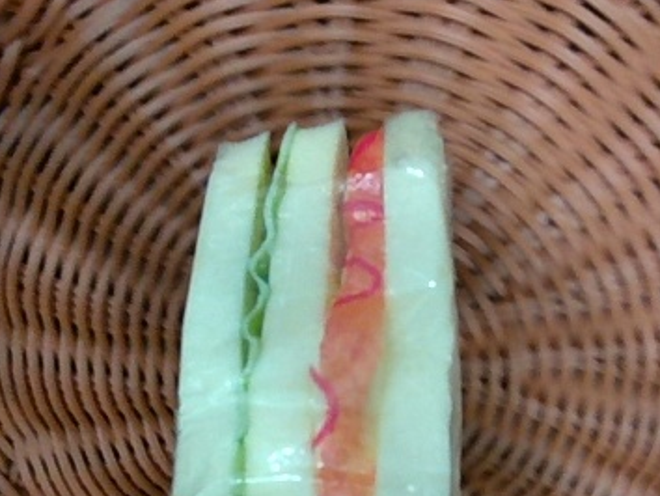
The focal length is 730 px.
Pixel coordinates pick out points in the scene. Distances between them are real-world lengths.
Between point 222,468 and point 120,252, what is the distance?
0.091 m

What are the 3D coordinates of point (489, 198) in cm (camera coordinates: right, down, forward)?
(3.9, -1.2, 17.5)

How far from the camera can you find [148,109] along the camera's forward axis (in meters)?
0.183

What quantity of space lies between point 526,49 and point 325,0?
0.157ft

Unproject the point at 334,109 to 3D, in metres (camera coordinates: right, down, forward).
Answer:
(0.001, -0.033, 0.177)

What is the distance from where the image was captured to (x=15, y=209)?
0.633 feet

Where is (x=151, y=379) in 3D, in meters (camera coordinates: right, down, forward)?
(-0.048, 0.036, 0.196)

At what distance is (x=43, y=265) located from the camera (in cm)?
19.6

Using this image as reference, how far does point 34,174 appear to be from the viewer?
0.626 ft

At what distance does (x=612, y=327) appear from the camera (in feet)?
0.576

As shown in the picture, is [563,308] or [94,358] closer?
[563,308]

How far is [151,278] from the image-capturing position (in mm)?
191

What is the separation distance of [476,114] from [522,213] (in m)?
0.026

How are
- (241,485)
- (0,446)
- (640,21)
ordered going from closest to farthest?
(241,485), (640,21), (0,446)

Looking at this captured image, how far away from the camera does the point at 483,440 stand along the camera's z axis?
18.6cm

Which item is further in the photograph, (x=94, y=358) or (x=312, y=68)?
(x=94, y=358)

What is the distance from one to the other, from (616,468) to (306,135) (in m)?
0.120

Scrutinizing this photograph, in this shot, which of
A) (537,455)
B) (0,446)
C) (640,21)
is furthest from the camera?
(0,446)

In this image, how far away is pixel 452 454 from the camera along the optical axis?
116 mm

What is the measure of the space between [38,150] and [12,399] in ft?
0.229

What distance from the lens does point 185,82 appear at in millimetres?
181

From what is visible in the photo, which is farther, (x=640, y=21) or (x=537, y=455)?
(x=537, y=455)

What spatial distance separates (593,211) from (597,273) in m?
0.015
